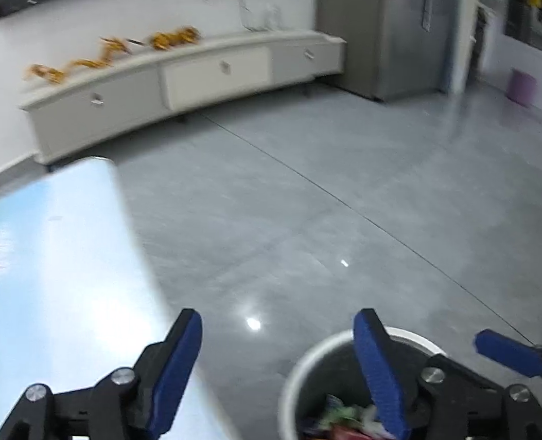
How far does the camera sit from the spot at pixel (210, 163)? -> 122.7 cm.
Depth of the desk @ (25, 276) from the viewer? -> 21.6 cm.
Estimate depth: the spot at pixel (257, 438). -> 48.7 cm.
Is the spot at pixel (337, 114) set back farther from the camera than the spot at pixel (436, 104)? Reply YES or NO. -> NO.
